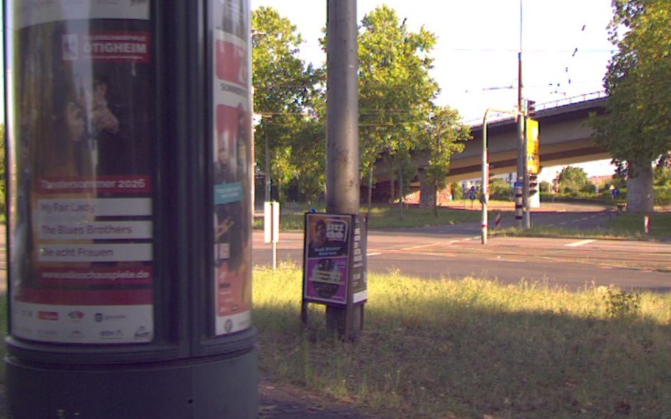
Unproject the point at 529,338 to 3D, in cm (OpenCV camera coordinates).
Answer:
(189, 121, 802)

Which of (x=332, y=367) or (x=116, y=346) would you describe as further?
(x=332, y=367)

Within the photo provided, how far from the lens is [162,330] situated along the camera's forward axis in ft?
14.6

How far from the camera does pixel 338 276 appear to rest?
26.3 ft

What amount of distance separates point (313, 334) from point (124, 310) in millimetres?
3686

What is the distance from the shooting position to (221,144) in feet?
15.9

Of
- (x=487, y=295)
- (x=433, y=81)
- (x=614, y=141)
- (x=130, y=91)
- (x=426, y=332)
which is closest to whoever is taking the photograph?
(x=130, y=91)

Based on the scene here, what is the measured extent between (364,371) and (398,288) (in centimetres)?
449

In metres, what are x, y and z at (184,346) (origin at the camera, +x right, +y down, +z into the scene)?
(-0.85, 0.74, 4.56)

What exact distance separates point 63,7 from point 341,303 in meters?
4.37

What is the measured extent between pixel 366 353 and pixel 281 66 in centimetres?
6300

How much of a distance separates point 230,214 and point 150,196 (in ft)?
1.99

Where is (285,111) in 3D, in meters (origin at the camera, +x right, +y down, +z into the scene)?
(-4.93, -9.14, 79.78)

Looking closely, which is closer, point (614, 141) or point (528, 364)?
point (528, 364)

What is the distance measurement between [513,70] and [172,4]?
46.9 meters

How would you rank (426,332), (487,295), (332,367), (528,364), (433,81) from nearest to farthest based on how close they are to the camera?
(332,367) < (528,364) < (426,332) < (487,295) < (433,81)

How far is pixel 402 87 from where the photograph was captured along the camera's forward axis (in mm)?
63454

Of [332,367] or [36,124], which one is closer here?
[36,124]

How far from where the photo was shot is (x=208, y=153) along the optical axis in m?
4.70

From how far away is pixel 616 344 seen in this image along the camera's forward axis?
7801mm

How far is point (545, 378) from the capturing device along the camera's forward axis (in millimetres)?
6444

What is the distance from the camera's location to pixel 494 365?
6.81m

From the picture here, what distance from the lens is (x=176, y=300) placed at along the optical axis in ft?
14.8
